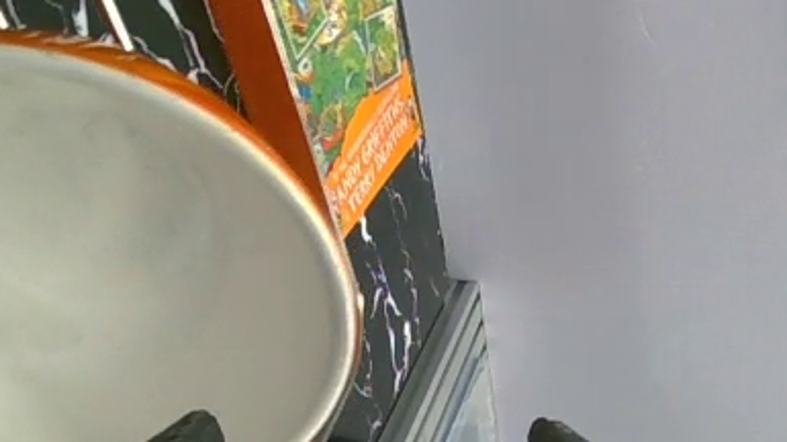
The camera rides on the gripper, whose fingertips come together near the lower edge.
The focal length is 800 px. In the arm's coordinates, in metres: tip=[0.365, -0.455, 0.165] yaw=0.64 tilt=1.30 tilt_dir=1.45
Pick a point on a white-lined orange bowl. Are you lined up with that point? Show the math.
White-lined orange bowl: at (133, 305)
Spot straight below the gripper: (29, 392)
Error right in the image ≈ 0.010 m
Error up in the image ≈ 0.020 m
Image right, in the arm's axes = (cos(yaw), sin(yaw)) = (cos(0.64), sin(0.64)) = (0.802, 0.597)
Image up, in the arm's axes = (-sin(yaw), cos(yaw)) = (-0.597, 0.802)
Move = error right * image right + error up * image up = 0.010 * (0.802, 0.597) + 0.020 * (-0.597, 0.802) = (-0.004, 0.022) m
Goal = tip + move = (0.365, -0.455) + (-0.004, 0.022) = (0.361, -0.433) m
Distance to move = sqrt((-0.004)^2 + 0.022^2) = 0.022 m
Lined up (within 0.02 m)? 0.022 >= 0.02, so no
